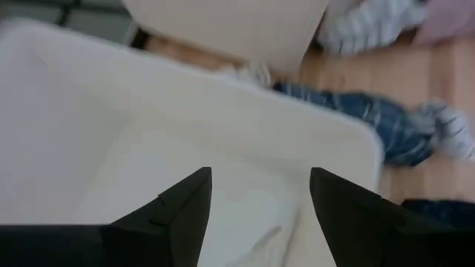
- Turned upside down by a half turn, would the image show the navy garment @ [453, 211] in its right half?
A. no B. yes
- A. no
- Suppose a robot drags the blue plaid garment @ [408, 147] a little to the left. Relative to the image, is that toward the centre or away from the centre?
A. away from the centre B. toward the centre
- B. toward the centre
